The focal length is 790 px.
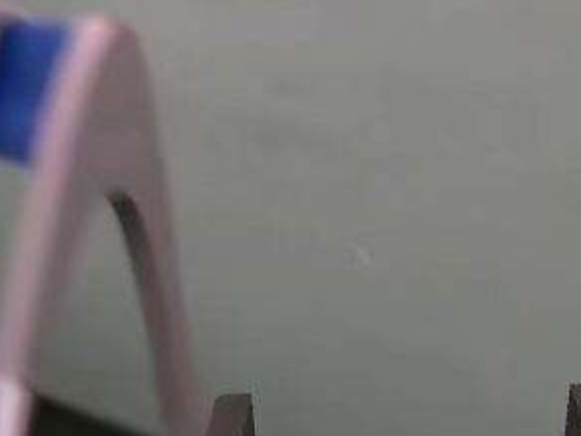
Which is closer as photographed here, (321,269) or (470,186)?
(470,186)

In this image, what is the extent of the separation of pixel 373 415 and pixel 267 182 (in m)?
0.248

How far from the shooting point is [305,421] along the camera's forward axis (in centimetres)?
81.7

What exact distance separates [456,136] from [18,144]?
0.406 metres

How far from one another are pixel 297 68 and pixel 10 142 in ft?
1.333

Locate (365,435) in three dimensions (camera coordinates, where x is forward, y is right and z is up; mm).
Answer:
(782, 74, -209)

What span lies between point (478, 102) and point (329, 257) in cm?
21.3

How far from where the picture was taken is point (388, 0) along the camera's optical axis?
0.688 meters

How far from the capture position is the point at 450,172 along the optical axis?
68.6 cm

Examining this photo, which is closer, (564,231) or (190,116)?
(564,231)

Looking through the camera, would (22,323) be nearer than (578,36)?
Yes

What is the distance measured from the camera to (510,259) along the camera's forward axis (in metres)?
0.672

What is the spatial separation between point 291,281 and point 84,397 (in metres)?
0.341

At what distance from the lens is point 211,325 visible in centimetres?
85.8

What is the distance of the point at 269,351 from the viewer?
0.825 metres

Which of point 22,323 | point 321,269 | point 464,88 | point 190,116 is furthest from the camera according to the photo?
point 190,116

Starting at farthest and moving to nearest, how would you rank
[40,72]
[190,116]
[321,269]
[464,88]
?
1. [190,116]
2. [321,269]
3. [464,88]
4. [40,72]

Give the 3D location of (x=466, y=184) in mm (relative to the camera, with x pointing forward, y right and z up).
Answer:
(680, 155, 30)

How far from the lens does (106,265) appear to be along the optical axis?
3.042 feet

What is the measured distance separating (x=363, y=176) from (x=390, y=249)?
73mm

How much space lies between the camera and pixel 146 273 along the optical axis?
0.417m

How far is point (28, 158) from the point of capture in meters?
0.377

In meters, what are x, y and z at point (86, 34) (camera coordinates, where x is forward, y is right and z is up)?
(0.352, -0.090, 0.082)
